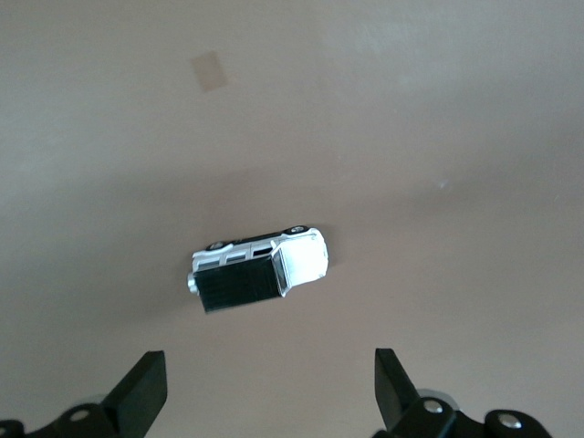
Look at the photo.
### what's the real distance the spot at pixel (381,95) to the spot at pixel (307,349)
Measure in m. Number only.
0.277

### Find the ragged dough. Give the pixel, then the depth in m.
Ragged dough not visible

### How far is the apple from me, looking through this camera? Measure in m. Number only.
No apple in view

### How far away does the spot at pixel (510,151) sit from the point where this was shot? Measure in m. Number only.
0.350

